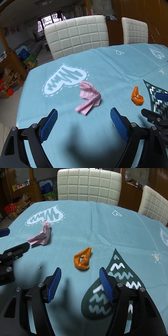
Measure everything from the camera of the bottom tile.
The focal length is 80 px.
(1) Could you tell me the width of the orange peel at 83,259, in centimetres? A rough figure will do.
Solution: Approx. 3 centimetres
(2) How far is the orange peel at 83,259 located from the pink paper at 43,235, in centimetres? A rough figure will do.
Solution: Approx. 11 centimetres
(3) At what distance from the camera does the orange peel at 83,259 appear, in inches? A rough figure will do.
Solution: Approx. 6 inches
